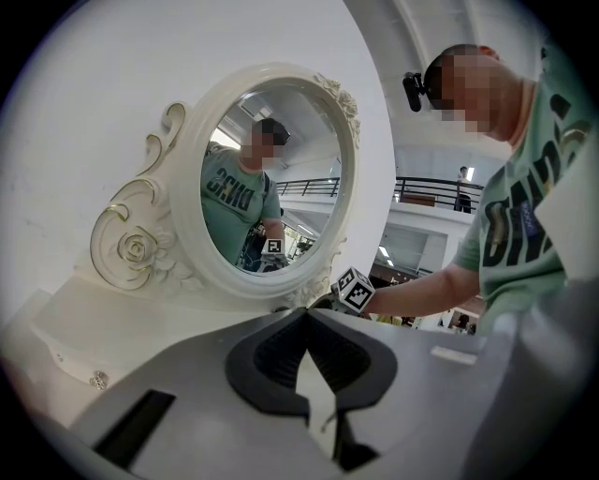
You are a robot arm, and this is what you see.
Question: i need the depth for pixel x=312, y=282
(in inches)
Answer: 19.0 in

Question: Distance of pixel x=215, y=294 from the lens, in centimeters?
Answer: 26.4 cm

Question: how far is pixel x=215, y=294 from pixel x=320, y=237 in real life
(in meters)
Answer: 0.377 m

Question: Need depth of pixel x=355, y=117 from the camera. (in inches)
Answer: 16.1 in

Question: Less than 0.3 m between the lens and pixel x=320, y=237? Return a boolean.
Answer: false

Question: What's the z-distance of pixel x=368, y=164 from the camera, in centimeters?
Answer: 60.8 cm

